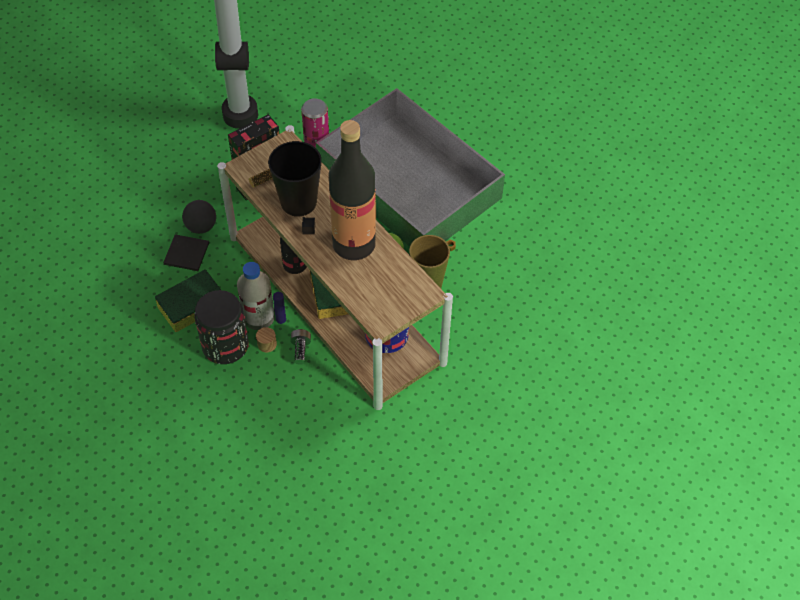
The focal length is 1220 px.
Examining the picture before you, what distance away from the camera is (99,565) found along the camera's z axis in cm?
203.4

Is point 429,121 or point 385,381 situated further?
point 429,121

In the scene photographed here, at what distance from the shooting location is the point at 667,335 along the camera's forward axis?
2.298 metres

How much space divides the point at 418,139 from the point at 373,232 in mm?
531

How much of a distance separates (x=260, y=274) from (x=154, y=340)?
0.255 meters

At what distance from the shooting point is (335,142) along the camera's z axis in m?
2.499

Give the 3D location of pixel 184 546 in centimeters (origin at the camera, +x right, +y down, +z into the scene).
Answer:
(-36.4, 41.6, 205.4)

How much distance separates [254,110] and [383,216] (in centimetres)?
38.6

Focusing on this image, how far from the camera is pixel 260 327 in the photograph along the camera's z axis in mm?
2288

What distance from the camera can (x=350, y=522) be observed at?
208.1 centimetres

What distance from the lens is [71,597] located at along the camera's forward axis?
200.3 cm

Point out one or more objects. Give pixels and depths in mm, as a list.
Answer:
- cylinder (266,339): 2247 mm
- bin (419,170): 2512 mm

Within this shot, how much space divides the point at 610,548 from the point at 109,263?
1.094 metres

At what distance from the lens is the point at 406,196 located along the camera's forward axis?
2.474m

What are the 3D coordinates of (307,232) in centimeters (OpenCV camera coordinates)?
(-16.3, -11.9, 213.9)

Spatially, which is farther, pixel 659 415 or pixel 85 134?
pixel 85 134

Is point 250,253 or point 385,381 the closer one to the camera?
point 385,381

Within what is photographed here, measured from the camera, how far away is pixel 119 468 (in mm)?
2133
